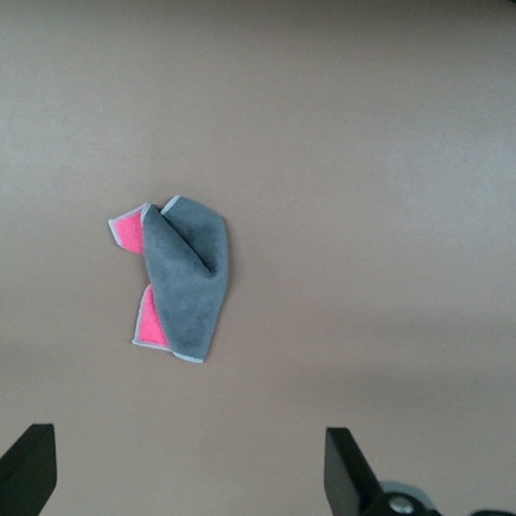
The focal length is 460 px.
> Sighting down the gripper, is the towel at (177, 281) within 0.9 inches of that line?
no
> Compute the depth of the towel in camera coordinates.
22.0 inches
